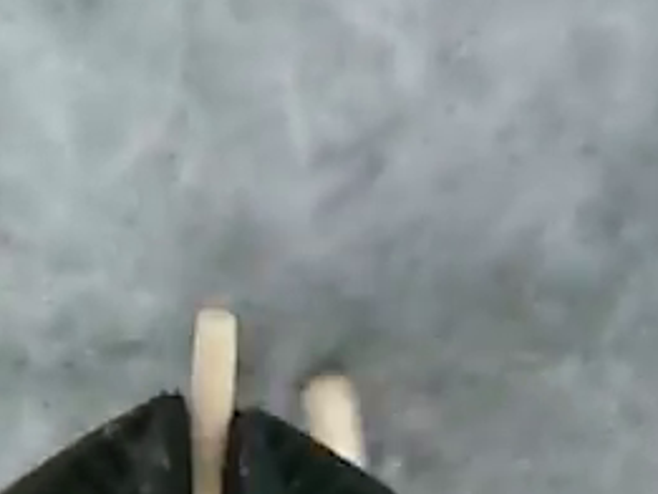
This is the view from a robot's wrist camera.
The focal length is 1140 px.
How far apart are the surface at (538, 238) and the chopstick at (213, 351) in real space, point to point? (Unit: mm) 42 mm.
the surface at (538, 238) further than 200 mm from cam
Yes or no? No.
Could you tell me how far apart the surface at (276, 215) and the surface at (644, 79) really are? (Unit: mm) 46 mm.
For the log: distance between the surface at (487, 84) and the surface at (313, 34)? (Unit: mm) 21 mm.
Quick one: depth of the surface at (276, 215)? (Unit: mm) 131 mm.
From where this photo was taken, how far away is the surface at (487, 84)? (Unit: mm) 133 mm.
